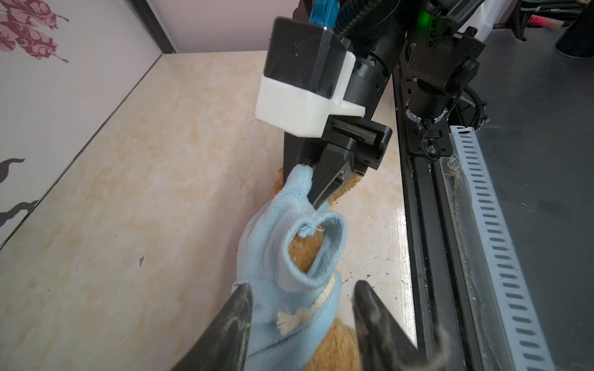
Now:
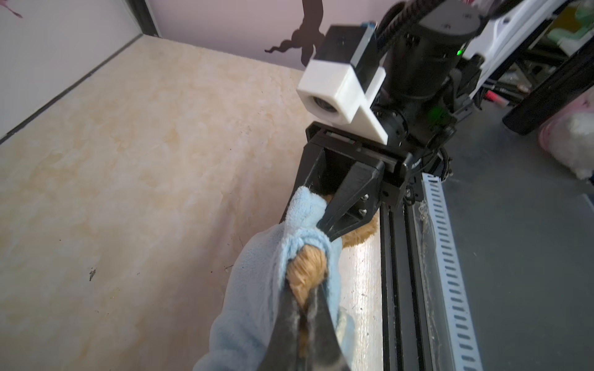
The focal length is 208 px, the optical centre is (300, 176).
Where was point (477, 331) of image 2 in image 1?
[532, 289]
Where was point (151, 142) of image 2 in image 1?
[176, 144]
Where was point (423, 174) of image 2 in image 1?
[451, 127]
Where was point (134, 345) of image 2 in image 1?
[178, 315]
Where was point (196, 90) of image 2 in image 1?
[210, 91]
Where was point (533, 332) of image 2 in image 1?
out of view
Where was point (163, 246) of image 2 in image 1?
[194, 232]
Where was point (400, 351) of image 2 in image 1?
[435, 314]
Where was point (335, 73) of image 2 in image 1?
moved
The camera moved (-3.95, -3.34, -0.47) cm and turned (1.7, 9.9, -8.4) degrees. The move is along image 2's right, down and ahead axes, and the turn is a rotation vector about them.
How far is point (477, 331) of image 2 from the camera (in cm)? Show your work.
Same point in image 1: (532, 289)
Lens distortion: small, but non-square pixels can throw off triangulation
Depth by eye: about 29.8 cm
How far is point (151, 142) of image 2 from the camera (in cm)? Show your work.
Same point in image 1: (176, 144)
Lens distortion: small
With the camera's turn undone = (176, 144) rotated by (-1.7, -9.9, 8.4) degrees = (129, 124)
Shift in x = 129 - 151 = -22 px
Pixels from centre = 129 - 300 = -171 px
Depth = (focal length * move right - pixels from centre * move ahead) / shift = (208 * (-3.95) - (-171) * (-0.47)) / (-22) = (-821.6 - 80.37) / (-22) = -901.97 / (-22) = 41.0 cm
